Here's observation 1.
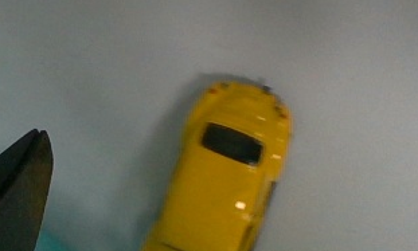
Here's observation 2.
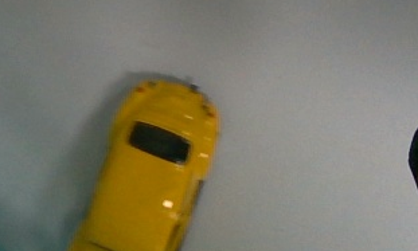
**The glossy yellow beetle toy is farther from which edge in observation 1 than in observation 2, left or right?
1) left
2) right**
1)

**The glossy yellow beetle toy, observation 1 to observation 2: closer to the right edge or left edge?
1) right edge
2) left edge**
2)

